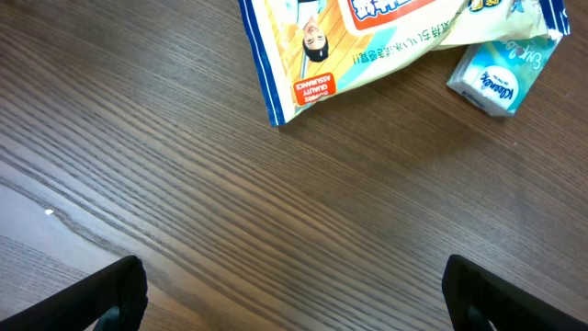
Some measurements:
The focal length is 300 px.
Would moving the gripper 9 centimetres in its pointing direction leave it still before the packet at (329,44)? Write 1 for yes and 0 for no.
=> 1
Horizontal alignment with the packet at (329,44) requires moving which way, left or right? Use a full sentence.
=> Relative to the end effector, the packet at (329,44) falls on the right.
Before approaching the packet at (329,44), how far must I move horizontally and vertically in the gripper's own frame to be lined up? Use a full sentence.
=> In the gripper's own frame, pointing the fingers straight at the packet at (329,44) calls for a shift of 2.4 centimetres right and 5.7 centimetres up.
